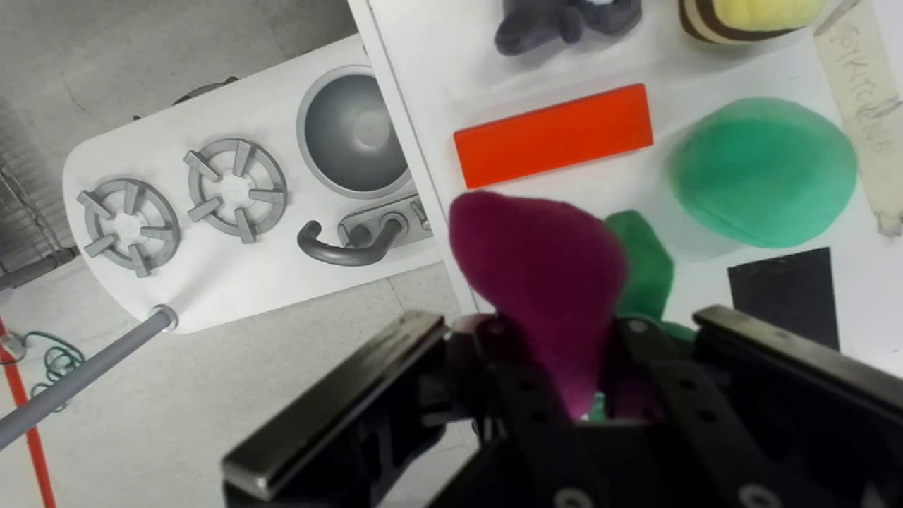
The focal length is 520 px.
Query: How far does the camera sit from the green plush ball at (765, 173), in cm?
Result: Roughly 20.3cm.
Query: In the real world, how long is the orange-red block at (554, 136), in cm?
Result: Roughly 9.1cm.
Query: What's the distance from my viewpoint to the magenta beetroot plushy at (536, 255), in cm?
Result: Roughly 15.1cm.
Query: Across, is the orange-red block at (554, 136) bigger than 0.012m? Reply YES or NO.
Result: YES.
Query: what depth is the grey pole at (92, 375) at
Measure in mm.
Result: Roughly 618mm.
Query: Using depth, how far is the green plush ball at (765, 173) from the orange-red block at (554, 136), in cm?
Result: Roughly 9.0cm.
